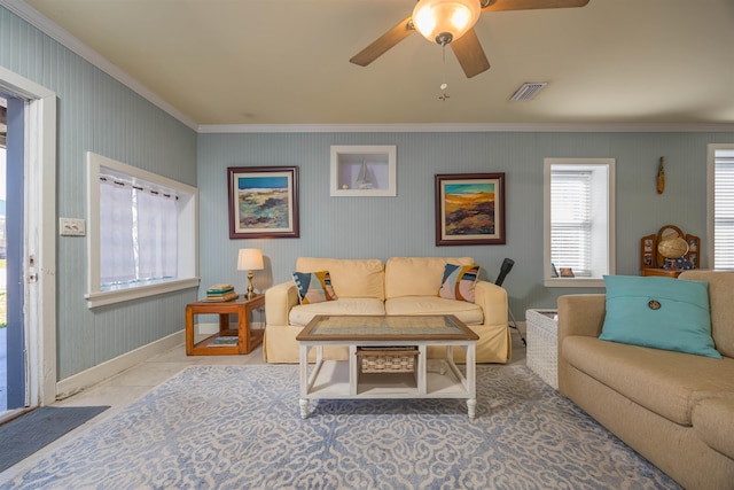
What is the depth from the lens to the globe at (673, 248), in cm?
318.6
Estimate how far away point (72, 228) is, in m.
2.02
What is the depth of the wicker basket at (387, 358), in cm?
172.1
